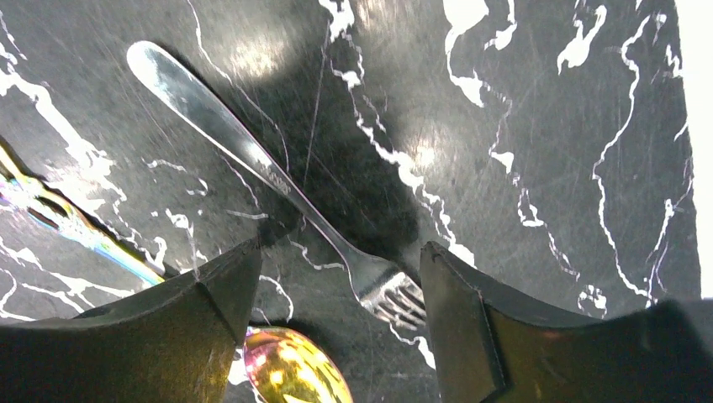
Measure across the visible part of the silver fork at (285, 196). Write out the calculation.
Real size ≈ 16.8 cm
Endpoints: (129, 49), (422, 325)
Size in the image = sqrt((422 - 129)^2 + (325 - 49)^2) = 403 px
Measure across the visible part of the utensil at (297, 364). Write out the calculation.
Real size ≈ 4.2 cm
Endpoints: (245, 364), (334, 364)
Size in the image = 334 - 245 = 89 px
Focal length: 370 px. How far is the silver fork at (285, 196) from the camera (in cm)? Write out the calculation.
Distance = focal length * real size / size in the image = 370 * 16.8 / 403 = 15.4 cm
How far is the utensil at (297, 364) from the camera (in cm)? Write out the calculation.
Distance = focal length * real size / size in the image = 370 * 4.2 / 89 = 17.5 cm
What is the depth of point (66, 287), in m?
0.154
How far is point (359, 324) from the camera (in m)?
0.180
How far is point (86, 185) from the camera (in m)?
0.137
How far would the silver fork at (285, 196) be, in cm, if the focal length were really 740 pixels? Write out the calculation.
Distance = focal length * real size / size in the image = 740 * 16.8 / 403 = 30.8 cm
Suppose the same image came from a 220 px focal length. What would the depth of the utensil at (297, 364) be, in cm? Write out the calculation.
Distance = focal length * real size / size in the image = 220 * 4.2 / 89 = 10.4 cm
